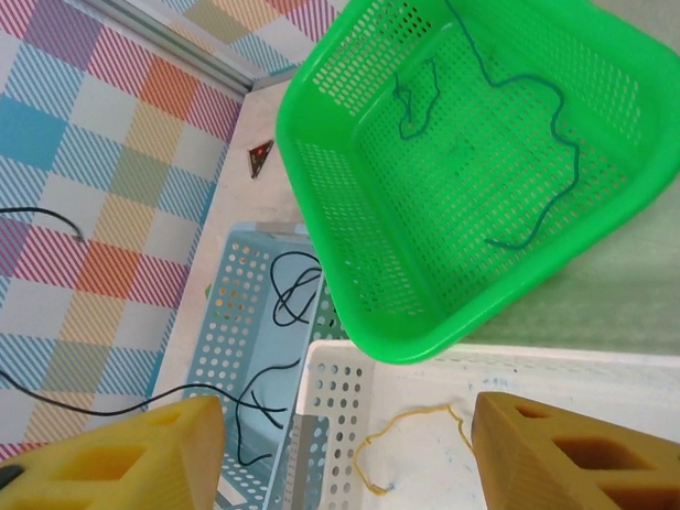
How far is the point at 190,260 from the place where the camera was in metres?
0.856

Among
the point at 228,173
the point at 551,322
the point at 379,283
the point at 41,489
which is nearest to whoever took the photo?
the point at 41,489

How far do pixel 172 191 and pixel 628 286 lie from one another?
29.43 inches

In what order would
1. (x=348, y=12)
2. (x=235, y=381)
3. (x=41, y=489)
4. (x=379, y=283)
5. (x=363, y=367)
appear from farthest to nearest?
(x=235, y=381), (x=348, y=12), (x=363, y=367), (x=379, y=283), (x=41, y=489)

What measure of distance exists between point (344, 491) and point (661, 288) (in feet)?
0.996

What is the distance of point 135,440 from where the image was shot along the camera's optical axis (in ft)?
0.238

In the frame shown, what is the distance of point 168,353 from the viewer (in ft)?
2.532

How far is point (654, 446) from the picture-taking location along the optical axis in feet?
0.217

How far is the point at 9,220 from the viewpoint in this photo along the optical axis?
25.90 inches

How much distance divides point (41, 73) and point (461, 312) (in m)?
0.738

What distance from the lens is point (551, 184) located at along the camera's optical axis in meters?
0.350

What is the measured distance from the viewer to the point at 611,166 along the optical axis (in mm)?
324

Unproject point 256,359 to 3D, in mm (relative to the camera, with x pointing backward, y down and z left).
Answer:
(-573, 139, 111)

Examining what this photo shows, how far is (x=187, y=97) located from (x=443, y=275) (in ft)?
2.136

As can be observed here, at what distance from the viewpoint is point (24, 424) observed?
0.700 metres

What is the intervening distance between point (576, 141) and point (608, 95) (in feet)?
0.191

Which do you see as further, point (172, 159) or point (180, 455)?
point (172, 159)

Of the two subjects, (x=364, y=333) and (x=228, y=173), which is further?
(x=228, y=173)

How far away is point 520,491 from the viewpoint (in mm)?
70

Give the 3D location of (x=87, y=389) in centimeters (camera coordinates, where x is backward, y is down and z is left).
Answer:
(-75.6, 23.7, 44.4)

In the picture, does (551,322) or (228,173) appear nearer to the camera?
(551,322)

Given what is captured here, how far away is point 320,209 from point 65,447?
0.354 metres

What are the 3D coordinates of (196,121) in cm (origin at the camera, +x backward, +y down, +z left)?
(-83.4, -25.8, 27.7)
